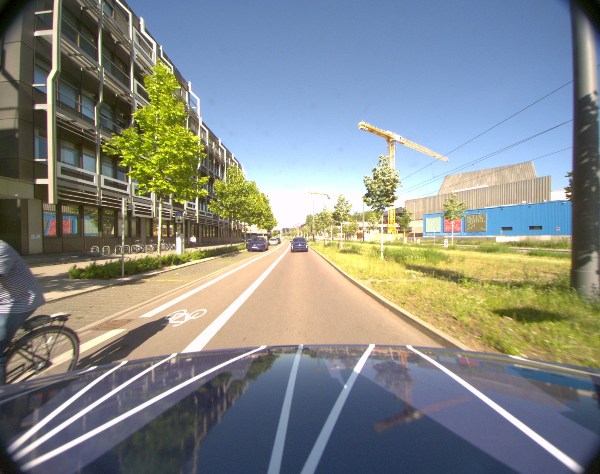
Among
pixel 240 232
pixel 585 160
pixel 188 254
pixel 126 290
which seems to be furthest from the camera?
pixel 240 232

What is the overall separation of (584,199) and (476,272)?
213 inches

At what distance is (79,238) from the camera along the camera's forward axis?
13778 mm

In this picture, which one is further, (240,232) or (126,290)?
(240,232)

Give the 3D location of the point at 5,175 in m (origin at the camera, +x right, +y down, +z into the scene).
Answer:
(-15.11, -3.24, 10.75)

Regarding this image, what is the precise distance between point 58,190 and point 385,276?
17402 mm

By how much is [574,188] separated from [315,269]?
850 centimetres

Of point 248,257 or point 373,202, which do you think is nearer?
point 373,202

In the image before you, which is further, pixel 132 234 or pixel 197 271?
pixel 132 234

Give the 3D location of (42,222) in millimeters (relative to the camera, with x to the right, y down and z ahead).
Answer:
(-14402, -965, 11714)

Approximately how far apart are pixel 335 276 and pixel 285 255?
10.5 meters

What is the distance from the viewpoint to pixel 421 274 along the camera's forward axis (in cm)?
844

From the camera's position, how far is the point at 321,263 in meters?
13.1

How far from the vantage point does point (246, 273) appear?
10025 millimetres

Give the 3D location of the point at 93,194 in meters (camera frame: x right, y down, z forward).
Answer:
(-13.61, -2.91, 13.83)

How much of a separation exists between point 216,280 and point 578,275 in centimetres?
993

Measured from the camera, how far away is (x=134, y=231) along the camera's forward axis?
59.8 ft

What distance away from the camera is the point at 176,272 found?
10.2 metres

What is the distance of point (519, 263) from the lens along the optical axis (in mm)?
10898

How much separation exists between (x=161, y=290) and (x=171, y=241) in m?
18.6

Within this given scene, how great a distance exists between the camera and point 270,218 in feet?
136

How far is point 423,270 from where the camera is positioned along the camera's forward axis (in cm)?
906

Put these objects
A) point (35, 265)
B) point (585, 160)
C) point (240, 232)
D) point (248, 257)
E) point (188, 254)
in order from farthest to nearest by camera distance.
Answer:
point (240, 232) > point (248, 257) > point (188, 254) > point (35, 265) > point (585, 160)
